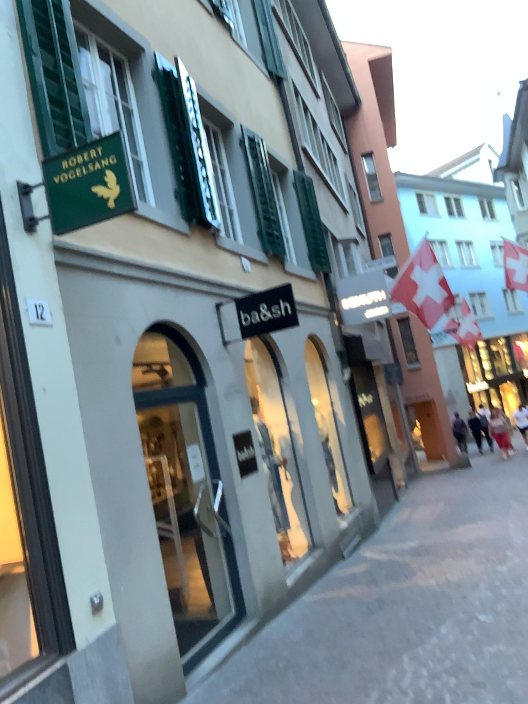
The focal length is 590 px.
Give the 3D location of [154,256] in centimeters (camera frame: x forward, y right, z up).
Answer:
(472, -86, 70)

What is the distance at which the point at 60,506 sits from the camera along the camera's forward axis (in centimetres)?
322

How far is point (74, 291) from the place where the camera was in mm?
3777

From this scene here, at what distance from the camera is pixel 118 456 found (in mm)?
3834

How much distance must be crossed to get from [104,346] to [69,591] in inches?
60.6

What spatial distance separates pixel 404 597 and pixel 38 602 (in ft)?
10.2

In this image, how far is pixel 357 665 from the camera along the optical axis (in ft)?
12.6

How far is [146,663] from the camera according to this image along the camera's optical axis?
11.9 feet

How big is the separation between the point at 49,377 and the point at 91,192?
107 cm

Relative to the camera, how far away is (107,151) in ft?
11.1

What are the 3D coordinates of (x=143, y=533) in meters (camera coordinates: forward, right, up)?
(3.92, -0.79, -1.25)

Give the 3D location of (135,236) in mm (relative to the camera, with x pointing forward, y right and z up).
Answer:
(4750, -1024, 864)

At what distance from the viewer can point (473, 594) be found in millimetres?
4730

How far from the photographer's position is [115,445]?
12.6ft

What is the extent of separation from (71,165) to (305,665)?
352cm

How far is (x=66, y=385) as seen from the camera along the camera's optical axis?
3.48 meters

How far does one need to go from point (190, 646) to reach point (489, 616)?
7.19 ft
